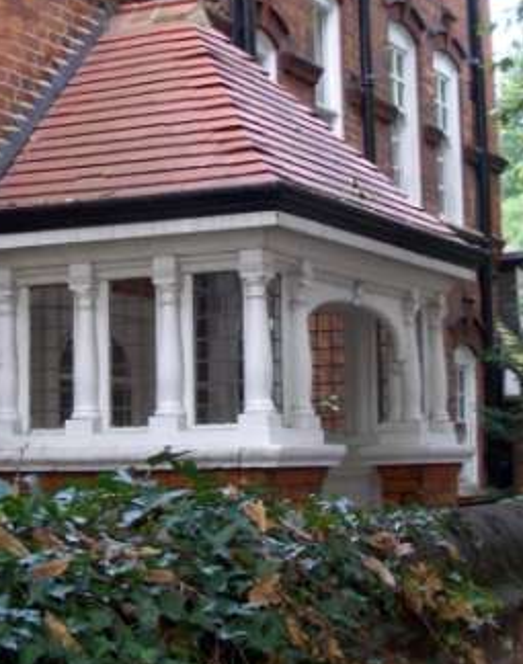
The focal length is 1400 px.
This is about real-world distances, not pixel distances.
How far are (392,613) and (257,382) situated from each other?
567 centimetres

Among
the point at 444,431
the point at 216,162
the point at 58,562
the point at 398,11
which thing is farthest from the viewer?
the point at 398,11

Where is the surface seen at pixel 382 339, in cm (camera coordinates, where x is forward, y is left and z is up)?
(1187, -102, -6)

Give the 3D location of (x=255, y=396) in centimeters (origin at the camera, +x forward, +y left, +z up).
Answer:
(867, 4, -40)

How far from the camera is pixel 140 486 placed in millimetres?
2788

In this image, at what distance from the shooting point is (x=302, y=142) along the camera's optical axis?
9.94m

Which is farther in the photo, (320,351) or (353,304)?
(320,351)

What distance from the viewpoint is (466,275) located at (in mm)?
11108

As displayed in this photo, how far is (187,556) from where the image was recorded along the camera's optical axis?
2509 millimetres

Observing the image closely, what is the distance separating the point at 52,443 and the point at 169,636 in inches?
265

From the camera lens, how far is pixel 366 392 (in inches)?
448

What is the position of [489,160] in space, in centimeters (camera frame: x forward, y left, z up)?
(1906, -309, 233)

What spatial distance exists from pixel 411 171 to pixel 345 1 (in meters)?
2.60

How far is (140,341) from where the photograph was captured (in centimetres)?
1062

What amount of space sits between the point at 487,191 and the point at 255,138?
416 inches

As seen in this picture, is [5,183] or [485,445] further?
[485,445]

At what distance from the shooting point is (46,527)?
2369mm

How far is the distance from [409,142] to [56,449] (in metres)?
8.75

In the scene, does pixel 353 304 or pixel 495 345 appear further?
pixel 495 345

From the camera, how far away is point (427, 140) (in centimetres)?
1713

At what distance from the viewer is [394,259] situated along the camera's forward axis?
1011cm

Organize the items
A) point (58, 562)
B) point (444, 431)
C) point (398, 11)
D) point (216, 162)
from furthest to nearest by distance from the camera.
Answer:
point (398, 11)
point (444, 431)
point (216, 162)
point (58, 562)

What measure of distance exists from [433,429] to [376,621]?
8395 mm
